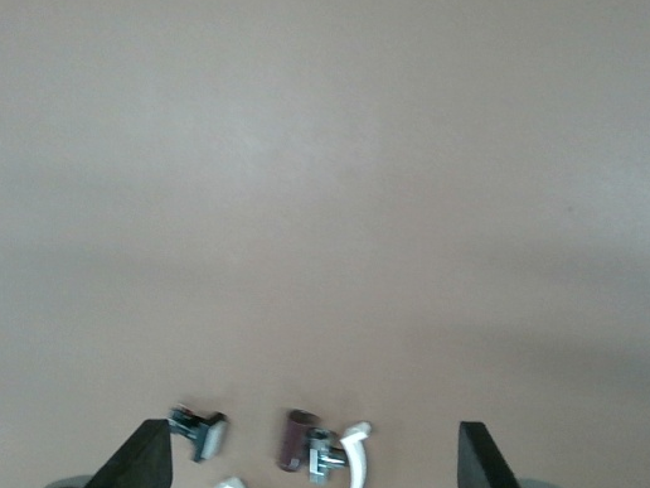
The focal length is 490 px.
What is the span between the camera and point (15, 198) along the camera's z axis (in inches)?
23.19

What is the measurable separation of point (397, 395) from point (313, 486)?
0.150m

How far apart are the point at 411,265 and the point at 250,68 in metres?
0.263

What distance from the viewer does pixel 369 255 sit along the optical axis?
509 millimetres

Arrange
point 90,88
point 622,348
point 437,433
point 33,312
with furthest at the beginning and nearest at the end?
point 33,312 > point 90,88 > point 437,433 > point 622,348

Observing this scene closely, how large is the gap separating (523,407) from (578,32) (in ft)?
1.214

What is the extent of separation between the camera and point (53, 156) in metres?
0.573

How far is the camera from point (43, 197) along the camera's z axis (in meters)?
0.581

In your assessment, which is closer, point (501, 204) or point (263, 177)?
point (501, 204)

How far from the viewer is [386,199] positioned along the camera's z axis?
1.640 ft

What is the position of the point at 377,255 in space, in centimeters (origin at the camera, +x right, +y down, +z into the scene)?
(5.5, 1.2, 50.7)

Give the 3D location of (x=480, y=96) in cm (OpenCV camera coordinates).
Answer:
(15.1, -14.2, 47.1)

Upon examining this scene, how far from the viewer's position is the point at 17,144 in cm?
58.1

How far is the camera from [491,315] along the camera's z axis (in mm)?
489

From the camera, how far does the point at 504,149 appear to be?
47.1 cm

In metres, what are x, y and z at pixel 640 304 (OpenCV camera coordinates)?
(0.308, 0.059, 0.458)

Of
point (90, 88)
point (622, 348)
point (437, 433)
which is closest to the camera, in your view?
point (622, 348)

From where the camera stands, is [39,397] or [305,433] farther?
[39,397]

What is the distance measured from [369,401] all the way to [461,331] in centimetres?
12.7

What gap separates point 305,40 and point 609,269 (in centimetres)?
37.6

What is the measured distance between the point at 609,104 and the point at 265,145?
1.105ft

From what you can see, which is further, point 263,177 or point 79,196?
point 79,196

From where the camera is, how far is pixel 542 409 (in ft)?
1.596
